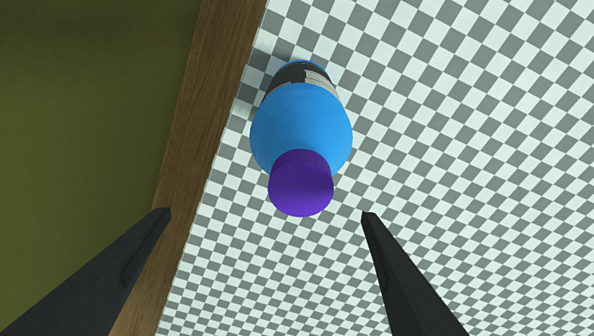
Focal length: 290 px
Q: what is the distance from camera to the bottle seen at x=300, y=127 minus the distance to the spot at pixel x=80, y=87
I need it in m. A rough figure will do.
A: about -0.30 m
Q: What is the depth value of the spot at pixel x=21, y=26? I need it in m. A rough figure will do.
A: about 0.31 m
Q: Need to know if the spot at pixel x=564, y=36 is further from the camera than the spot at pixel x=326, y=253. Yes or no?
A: no
